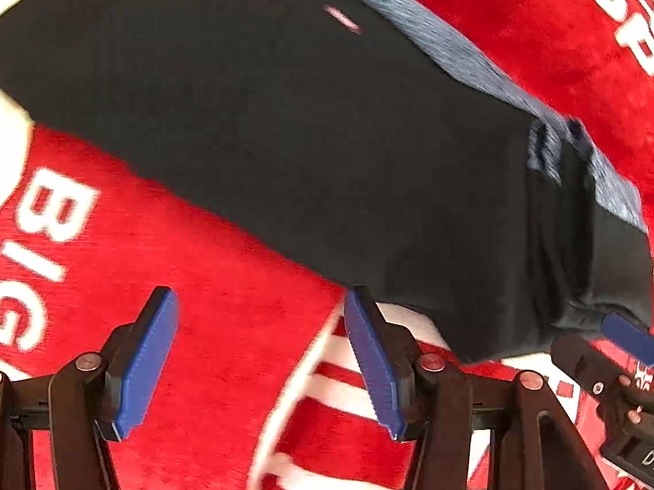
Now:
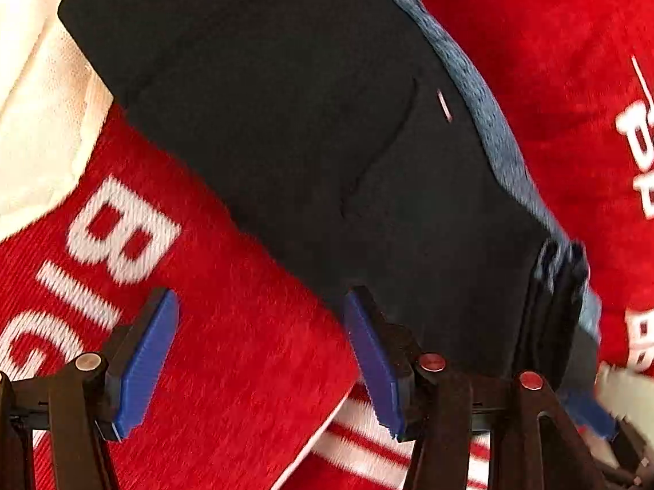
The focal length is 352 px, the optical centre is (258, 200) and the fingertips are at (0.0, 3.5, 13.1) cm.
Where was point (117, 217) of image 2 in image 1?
[49, 194]
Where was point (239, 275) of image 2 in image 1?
[154, 218]
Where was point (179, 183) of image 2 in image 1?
[91, 156]
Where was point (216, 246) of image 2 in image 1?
[128, 198]
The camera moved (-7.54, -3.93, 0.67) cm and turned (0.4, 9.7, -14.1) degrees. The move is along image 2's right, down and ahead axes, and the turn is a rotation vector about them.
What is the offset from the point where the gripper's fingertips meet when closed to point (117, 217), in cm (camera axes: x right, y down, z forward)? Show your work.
Match in image 1: (49, 194)
Lens distortion: too large to triangulate
Depth ≈ 13.9 cm
Right of the camera ≈ -5.9 cm
Down from the camera ≈ 0.7 cm
From the fingertips = (right, down, depth) - fingertips = (-5.9, 0.7, 13.9) - (0.0, 3.5, 13.1) = (-5.9, -2.8, 0.8) cm
Between the fingers? no
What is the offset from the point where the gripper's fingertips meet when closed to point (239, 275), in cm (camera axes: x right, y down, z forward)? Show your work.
Match in image 1: (154, 218)
Lens distortion: small
Corrected for the turn = (154, 218) rotated by (-0.4, -9.7, 14.1) degrees = (84, 186)
Shift in x = 84 - 239 = -155 px
Pixels from centre = 84 - 258 = -174 px
Depth = (focal length * move right - pixels from centre * move ahead) / shift = (352 * (-7.54) - (-174) * 0.67) / (-155) = (-2654.08 - (-116.58)) / (-155) = -2537.5 / (-155) = 16.4 cm
Right of the camera = (x - centre x) * depth / focal length = (239 - 258) * 16.4 / 352 = -0.9 cm
Down from the camera = (y - centre y) * depth / focal length = (275 - 200) * 16.4 / 352 = 3.5 cm
From the fingertips = (right, down, depth) - fingertips = (-0.9, 3.5, 16.4) - (0.0, 3.5, 13.1) = (-0.9, 0.0, 3.3) cm
Between the fingers? no
